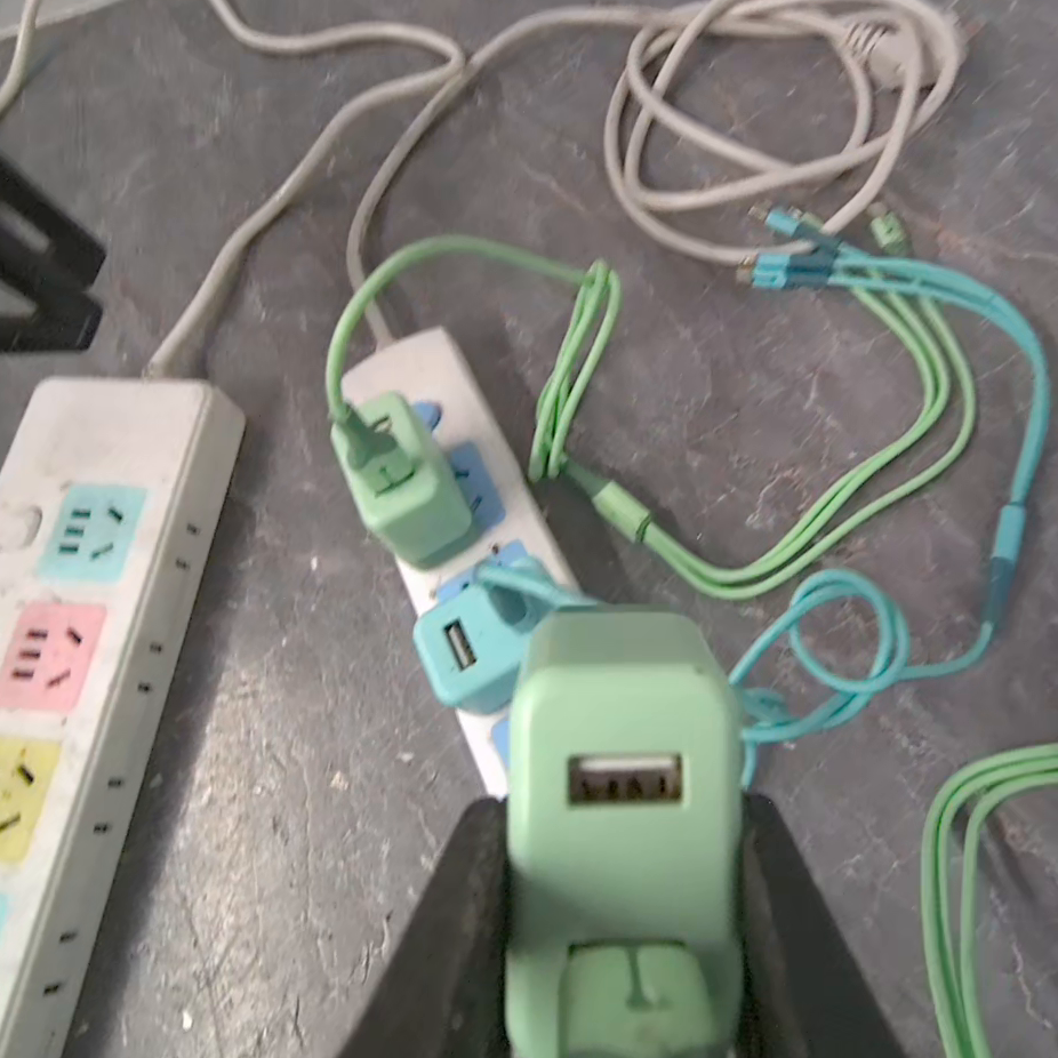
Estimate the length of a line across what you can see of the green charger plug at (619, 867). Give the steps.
Physical size ≈ 2.5 cm
Edges: (510, 867), (737, 867)
Size in pixels = 737 - 510 = 227 px
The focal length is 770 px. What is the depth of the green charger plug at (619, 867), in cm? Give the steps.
Distance from the camera = focal length · physical size / size in pixels = 770 · 2.5 / 227 = 8.5 cm
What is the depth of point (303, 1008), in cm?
24.3
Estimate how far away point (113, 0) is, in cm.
46.3
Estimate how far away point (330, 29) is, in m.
0.434
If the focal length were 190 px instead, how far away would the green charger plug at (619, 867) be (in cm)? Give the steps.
Distance from the camera = focal length · physical size / size in pixels = 190 · 2.5 / 227 = 2.1 cm
